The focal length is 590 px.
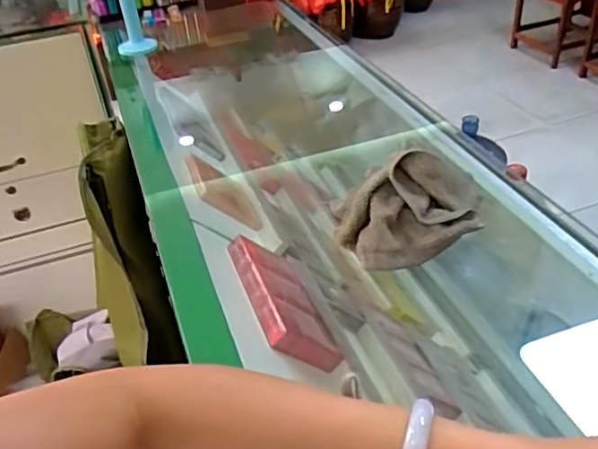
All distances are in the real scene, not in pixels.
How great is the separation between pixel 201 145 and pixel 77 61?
0.438 metres

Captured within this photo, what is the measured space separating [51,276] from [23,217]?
0.161 metres

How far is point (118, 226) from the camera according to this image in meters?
0.880

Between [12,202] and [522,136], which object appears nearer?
[12,202]

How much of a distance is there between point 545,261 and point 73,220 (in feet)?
3.903

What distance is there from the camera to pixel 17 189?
129.1cm

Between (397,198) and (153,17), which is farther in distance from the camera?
(153,17)

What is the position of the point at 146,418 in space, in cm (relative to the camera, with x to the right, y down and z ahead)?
(-9.0, 11.4, 34.8)

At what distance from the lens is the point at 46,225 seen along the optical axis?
1342mm

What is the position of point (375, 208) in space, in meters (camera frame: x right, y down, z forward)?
(0.069, -0.014, 0.536)

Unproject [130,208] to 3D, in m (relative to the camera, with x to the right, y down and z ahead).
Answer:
(-0.265, -0.025, 0.927)

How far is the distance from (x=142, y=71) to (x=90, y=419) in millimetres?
805

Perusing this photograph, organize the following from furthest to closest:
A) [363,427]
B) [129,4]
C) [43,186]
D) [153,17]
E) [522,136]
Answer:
1. [522,136]
2. [43,186]
3. [153,17]
4. [129,4]
5. [363,427]

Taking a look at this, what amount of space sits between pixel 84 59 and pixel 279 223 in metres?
0.622

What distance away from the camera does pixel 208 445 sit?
0.350 meters

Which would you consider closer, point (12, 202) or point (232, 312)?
point (232, 312)

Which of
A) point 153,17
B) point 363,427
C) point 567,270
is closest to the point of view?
point 363,427

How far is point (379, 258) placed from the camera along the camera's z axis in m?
0.534

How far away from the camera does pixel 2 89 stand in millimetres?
1205

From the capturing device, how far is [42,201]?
1.314 metres

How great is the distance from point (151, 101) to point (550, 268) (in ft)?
3.658

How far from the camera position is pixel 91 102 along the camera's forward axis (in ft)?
4.099

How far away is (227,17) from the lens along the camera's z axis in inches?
49.00
